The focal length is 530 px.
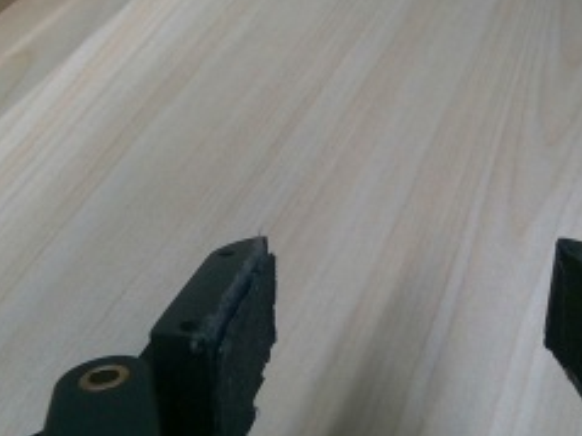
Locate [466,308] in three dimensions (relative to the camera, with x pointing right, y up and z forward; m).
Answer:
(0.051, -0.026, 0.147)

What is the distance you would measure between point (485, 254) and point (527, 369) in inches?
1.43

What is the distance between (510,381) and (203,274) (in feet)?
0.317

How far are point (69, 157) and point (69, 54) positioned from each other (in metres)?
0.041

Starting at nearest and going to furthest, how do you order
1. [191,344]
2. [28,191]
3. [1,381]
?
1. [191,344]
2. [1,381]
3. [28,191]

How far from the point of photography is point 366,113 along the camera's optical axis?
181 mm

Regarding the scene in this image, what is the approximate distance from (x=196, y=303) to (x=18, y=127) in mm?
123

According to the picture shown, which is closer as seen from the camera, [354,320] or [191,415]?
[191,415]

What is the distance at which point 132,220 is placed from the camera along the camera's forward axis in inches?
6.23

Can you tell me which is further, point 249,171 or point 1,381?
point 249,171

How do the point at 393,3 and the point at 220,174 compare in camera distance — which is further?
the point at 393,3

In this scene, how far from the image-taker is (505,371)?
0.139m

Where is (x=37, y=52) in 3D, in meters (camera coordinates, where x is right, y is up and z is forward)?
(-0.082, 0.054, 0.187)

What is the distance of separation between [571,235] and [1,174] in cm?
17.4

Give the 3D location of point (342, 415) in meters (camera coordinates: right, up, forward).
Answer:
(0.013, -0.051, 0.133)

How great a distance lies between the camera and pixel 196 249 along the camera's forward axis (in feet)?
0.507

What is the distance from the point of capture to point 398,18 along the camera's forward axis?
0.204m

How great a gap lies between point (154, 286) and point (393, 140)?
8.8cm

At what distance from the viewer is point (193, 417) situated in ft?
0.231

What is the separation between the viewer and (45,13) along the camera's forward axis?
7.69 inches

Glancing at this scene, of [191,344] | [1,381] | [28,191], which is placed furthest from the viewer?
[28,191]

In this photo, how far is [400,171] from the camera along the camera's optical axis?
170 mm

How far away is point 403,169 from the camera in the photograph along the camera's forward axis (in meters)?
0.170
